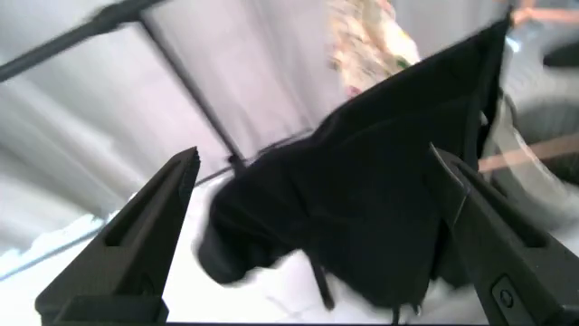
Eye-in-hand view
Distance of the spot at pixel (254,57) from the lens? In m, please. Roughly is fine.
1.4 meters.
camera to the spot at pixel (548,194) distance pls
In m, please. Roughly is fine.
0.8 meters.
Work out how far the spot at pixel (158,150) is from the camera's viewpoint. In m, please. Roughly is fine.
1.6 meters.
Checking: how far is the spot at pixel (220,97) from my camera right now? In m, please. Roughly is fine.
1.5 meters.
What depth does the camera see the spot at pixel (155,133) at? In m, please. Roughly is fine.
1.5 meters.
i need the depth for the spot at pixel (20,222)
In m, please. Roughly is fine.
1.6 meters.
